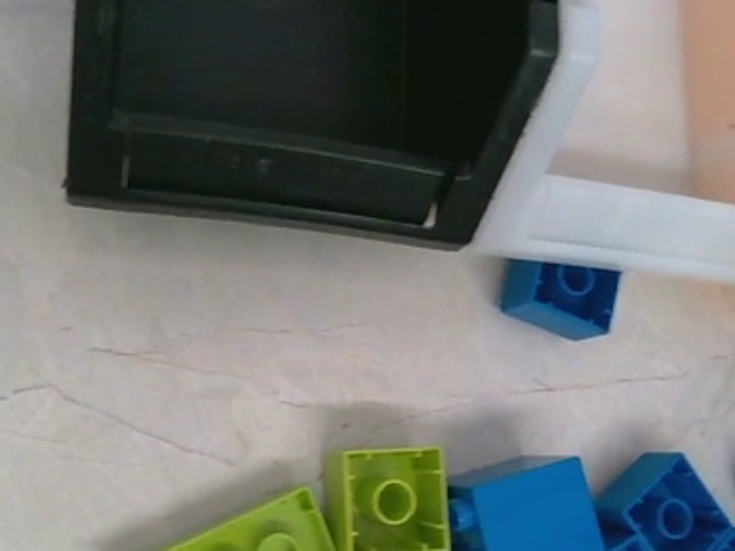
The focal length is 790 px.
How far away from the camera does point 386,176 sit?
227 mm

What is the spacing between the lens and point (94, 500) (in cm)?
21.7

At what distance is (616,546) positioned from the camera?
0.808ft

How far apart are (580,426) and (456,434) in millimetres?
49

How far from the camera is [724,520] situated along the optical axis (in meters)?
0.266

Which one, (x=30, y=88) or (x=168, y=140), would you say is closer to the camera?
(x=168, y=140)

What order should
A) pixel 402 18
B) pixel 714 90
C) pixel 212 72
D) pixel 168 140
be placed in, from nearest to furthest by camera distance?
1. pixel 168 140
2. pixel 212 72
3. pixel 402 18
4. pixel 714 90

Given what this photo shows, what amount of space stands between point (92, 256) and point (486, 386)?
0.136 m

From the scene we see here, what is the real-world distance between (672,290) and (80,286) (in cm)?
21.6

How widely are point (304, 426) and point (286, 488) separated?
20 mm

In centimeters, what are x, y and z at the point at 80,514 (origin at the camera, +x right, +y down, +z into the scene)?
(-8.2, 6.9, 21.5)

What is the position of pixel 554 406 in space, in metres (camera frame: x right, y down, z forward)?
(0.065, 0.046, 0.278)

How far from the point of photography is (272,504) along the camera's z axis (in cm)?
22.2

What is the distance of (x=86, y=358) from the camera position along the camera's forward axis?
0.225 metres

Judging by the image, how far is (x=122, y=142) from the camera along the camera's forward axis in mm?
200

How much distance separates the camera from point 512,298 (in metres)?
0.270

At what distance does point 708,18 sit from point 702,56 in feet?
0.051

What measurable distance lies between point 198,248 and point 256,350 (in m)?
0.037

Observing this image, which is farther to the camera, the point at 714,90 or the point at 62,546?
the point at 714,90

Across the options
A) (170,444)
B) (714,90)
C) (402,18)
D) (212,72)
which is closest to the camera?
(170,444)

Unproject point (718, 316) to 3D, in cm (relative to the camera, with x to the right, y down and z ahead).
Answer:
(13.5, 1.6, 31.3)

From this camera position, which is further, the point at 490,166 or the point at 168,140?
the point at 490,166

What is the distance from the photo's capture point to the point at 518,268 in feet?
0.893
